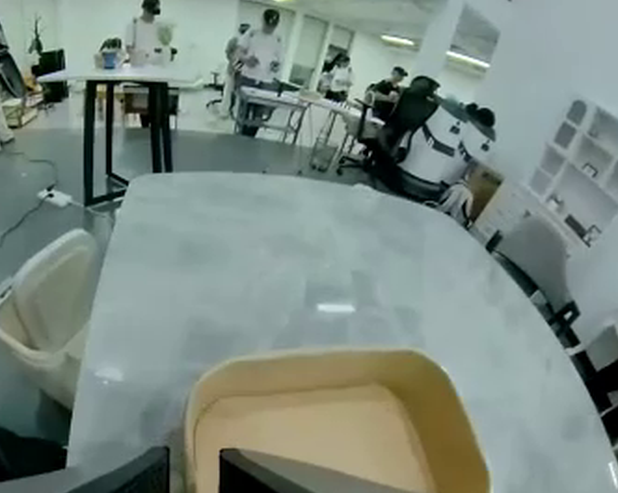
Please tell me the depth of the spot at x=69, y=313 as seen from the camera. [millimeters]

Somewhere near 360 millimeters.

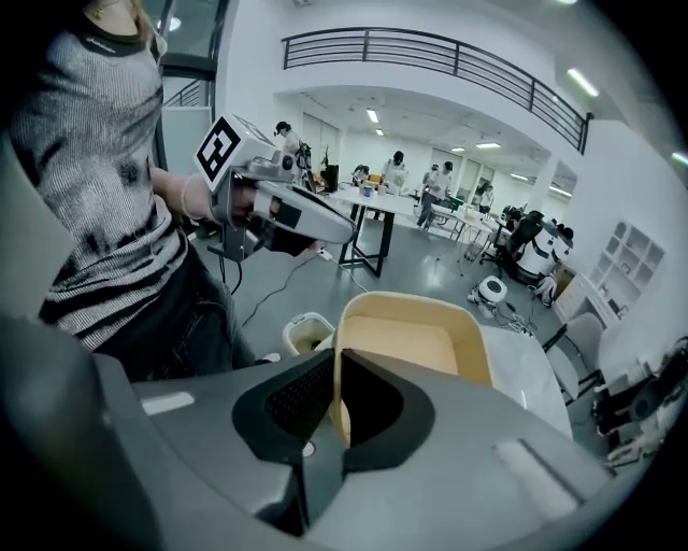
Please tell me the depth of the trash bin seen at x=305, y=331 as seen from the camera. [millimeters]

Somewhere near 802 millimeters.

